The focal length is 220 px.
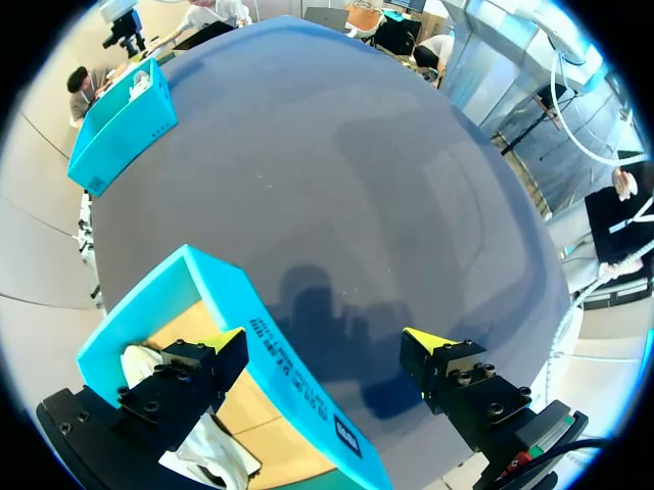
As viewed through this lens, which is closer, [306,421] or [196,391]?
[196,391]

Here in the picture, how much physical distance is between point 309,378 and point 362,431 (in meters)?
0.14

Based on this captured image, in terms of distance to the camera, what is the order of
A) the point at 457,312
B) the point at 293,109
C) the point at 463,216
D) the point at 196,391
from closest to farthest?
the point at 196,391
the point at 457,312
the point at 463,216
the point at 293,109

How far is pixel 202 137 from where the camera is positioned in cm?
35.1

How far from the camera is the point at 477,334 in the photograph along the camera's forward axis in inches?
11.14

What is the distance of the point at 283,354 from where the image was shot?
0.22 metres

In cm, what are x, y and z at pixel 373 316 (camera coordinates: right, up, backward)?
(6.7, -9.3, -28.7)

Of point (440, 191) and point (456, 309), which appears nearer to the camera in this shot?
point (456, 309)

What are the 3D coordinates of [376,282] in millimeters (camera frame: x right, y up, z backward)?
(73, -46, -298)

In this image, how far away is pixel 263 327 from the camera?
0.22 metres

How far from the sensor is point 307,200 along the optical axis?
32.3 centimetres

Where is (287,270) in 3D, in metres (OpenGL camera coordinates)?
(-0.052, -0.028, -0.297)

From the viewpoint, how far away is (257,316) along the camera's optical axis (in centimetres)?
22.4

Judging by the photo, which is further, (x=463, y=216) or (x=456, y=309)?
(x=463, y=216)

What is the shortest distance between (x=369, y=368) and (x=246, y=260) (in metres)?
0.23

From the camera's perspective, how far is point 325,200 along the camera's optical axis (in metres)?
0.32

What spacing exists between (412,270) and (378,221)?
0.09 metres

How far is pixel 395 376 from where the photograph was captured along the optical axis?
0.27m

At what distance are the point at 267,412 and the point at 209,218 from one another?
0.31 m

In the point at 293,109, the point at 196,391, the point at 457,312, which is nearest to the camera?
the point at 196,391

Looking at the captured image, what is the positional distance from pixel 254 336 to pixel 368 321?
0.16m

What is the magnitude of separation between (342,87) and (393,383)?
593mm

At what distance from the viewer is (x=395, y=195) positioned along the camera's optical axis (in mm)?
332
